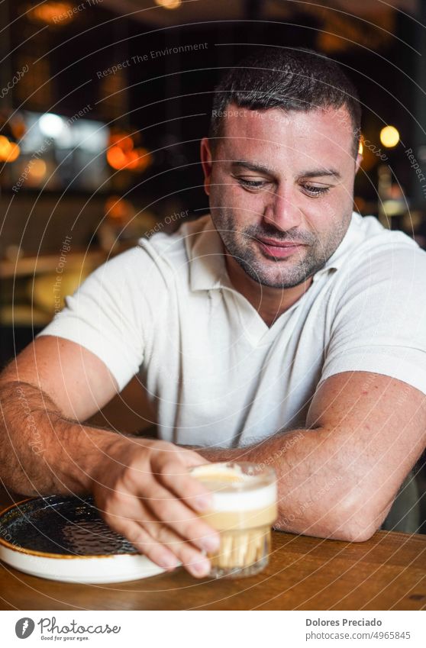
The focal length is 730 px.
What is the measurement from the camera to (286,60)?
83 centimetres

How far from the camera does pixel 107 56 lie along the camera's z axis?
11.3 ft

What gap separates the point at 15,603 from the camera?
0.51 meters

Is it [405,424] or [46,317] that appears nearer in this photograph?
[405,424]

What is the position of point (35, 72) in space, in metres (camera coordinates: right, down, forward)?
(-0.78, -1.10, 3.19)

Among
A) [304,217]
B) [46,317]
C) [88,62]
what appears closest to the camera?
[304,217]

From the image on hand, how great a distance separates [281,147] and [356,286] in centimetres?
18

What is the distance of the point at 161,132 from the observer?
3.81m

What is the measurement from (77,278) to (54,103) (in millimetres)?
833

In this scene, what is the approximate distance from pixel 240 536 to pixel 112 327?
1.69 ft

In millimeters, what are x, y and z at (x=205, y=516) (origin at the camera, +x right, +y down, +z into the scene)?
(-5, 123, 466)

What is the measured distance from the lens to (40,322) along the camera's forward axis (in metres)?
2.85

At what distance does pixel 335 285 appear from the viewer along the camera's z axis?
0.88m

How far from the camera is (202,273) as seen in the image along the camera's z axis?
96 centimetres

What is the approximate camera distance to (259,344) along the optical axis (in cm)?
93

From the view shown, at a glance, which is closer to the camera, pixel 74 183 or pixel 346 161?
pixel 346 161

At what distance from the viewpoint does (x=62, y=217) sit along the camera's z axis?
139 inches

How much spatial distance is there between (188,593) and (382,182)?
7.37ft

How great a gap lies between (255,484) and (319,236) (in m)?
0.43

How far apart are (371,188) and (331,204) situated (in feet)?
6.83

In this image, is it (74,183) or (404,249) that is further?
(74,183)

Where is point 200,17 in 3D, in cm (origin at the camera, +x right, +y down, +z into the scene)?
(-6, -149, 354)

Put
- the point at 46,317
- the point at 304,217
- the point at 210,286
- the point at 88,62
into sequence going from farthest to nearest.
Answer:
the point at 88,62, the point at 46,317, the point at 210,286, the point at 304,217
